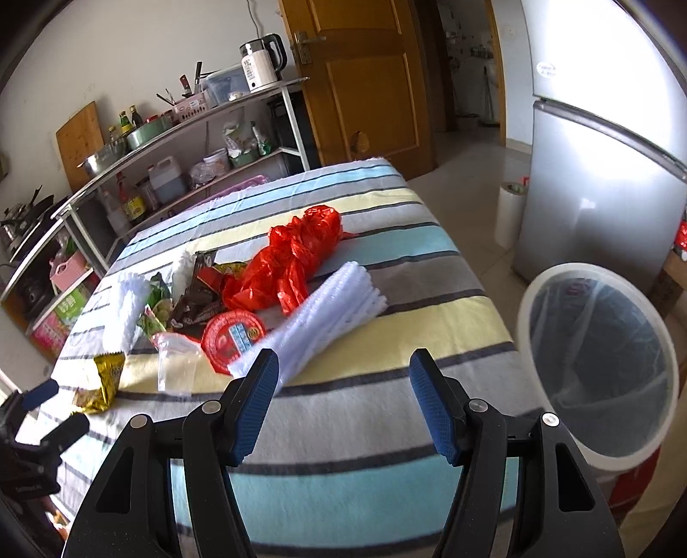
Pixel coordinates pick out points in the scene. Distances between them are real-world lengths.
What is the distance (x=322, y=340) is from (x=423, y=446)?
0.289 feet

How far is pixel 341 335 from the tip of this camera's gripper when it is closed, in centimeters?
5.1

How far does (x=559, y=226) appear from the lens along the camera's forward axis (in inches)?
21.26

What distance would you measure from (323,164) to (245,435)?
1325 mm

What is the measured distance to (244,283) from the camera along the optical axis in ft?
0.635

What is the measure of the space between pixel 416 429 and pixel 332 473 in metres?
0.051

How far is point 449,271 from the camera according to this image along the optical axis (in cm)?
20.4

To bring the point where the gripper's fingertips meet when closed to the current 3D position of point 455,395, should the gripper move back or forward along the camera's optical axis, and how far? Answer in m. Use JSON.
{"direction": "back", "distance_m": 0.050}

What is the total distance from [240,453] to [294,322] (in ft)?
0.323

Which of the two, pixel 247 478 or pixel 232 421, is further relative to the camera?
pixel 247 478

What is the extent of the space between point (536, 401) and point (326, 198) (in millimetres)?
333

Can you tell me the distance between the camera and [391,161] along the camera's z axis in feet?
4.508

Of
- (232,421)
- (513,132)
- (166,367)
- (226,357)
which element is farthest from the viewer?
(513,132)

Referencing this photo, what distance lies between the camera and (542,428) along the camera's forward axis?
0.056 metres

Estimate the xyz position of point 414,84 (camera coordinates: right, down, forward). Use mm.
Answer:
(412, -1168, 1137)

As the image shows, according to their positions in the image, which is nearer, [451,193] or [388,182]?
[388,182]

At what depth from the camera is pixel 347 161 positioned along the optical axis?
1251 millimetres

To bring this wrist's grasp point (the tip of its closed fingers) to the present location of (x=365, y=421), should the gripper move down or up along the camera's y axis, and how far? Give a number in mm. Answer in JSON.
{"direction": "down", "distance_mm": 37}

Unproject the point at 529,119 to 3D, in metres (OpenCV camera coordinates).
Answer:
(1.602, -1.449, 1.480)

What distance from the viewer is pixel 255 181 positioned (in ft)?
3.545

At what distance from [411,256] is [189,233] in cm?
35.7

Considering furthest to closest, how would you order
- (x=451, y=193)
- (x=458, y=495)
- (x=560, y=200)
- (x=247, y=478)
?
(x=451, y=193) > (x=560, y=200) > (x=247, y=478) > (x=458, y=495)

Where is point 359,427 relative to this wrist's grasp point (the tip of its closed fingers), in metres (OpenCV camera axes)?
(0.009, 0.040, 0.003)

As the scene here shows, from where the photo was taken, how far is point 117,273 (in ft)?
1.201

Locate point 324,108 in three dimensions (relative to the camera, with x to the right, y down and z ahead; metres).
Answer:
(-0.081, -0.849, 1.032)

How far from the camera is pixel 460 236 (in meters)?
1.039
